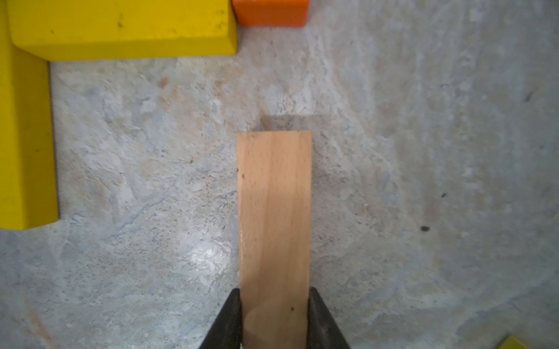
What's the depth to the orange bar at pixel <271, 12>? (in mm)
About 79mm

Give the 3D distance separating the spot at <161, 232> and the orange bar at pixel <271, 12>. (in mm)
About 108mm

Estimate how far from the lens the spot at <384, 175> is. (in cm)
About 9.1cm

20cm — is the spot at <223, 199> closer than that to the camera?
Yes

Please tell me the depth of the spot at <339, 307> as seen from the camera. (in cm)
About 10.0cm

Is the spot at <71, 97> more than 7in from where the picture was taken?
No

